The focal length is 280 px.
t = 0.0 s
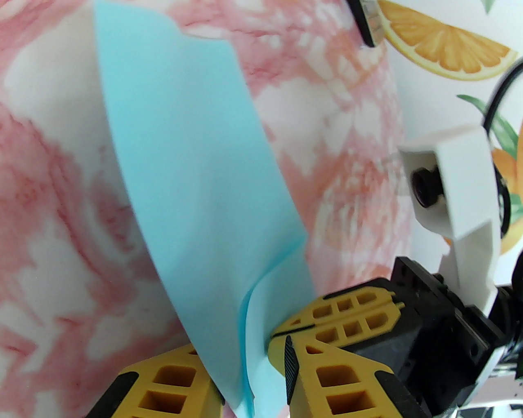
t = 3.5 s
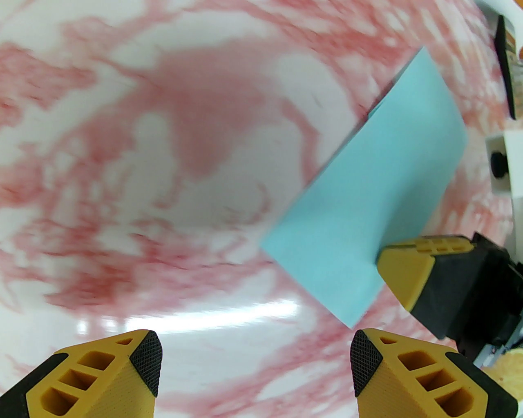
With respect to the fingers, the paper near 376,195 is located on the right.
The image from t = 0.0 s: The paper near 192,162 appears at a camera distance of 8.9 cm.
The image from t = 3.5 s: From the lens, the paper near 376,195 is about 15.3 cm away.
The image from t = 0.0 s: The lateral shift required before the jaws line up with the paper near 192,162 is 1.4 cm left.
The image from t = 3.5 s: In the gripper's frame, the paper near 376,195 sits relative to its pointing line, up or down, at 2.0 cm up.
